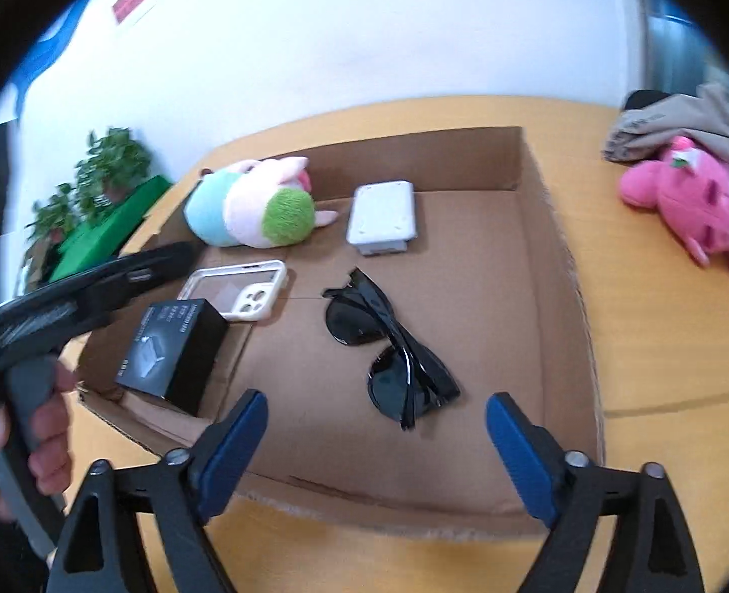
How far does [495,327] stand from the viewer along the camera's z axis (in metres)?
0.23

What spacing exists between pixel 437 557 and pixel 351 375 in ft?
0.49

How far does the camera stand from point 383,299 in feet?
0.81

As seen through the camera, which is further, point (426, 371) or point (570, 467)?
point (426, 371)

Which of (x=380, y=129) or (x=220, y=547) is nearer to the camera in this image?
(x=220, y=547)

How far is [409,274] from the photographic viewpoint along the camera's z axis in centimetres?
28.4

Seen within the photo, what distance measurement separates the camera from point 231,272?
13.90 inches

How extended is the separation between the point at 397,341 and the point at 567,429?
12.9 centimetres

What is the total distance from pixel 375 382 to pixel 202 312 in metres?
0.17

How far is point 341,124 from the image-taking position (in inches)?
26.13

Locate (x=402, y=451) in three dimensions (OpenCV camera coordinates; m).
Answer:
(0.025, 0.103, 0.185)

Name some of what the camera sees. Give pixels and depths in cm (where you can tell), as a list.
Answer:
- box [550, 239]: 18.6 cm
- desk [651, 309]

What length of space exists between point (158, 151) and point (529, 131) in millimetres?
1281

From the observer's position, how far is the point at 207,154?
2.940 feet

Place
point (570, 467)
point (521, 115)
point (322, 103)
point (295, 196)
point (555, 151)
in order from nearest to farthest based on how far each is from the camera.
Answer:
1. point (570, 467)
2. point (295, 196)
3. point (555, 151)
4. point (521, 115)
5. point (322, 103)

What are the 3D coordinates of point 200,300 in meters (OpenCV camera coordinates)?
(-0.155, 0.003, 0.263)

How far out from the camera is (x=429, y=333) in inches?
9.38

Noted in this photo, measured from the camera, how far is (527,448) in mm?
71
